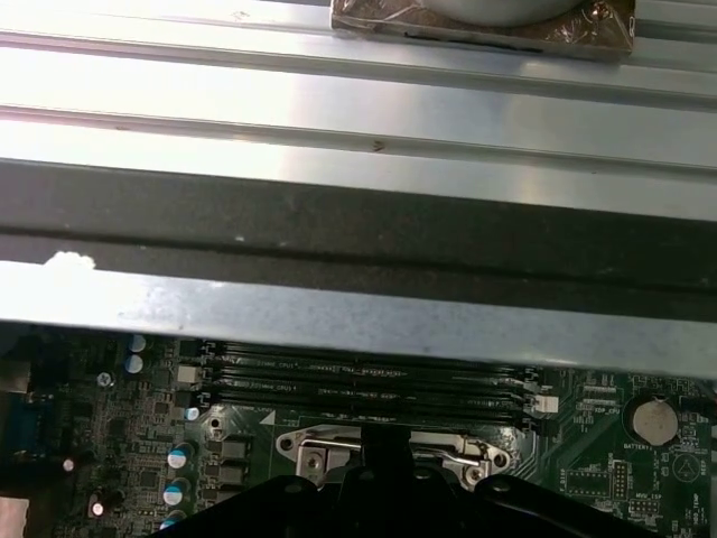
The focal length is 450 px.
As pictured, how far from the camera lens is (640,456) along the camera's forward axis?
0.197 metres

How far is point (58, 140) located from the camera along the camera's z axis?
0.227 meters

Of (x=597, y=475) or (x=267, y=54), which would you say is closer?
(x=597, y=475)

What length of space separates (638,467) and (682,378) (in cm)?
18.4

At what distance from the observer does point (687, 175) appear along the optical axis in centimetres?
23.5

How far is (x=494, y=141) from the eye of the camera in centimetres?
23.4

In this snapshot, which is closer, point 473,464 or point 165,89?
point 473,464

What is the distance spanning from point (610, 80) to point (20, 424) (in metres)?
0.327

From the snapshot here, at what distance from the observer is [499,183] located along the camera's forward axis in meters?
0.233

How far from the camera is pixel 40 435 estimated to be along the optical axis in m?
0.188

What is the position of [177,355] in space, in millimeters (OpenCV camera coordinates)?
(-79, 36, 196)

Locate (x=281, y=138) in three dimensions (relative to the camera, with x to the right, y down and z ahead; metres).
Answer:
(-0.039, -0.071, 0.233)

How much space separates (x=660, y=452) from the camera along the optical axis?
7.76 inches

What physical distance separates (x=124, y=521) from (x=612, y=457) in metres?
0.216

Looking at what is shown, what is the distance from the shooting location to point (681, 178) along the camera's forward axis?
0.235 m

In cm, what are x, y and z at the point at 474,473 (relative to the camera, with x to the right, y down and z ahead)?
(5.1, 8.6, 19.0)

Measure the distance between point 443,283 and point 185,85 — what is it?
22.7cm

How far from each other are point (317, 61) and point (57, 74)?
0.135 meters

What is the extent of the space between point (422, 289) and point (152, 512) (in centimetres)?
19.6

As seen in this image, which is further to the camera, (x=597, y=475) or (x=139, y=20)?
(x=139, y=20)

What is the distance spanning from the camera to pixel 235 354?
0.188 m
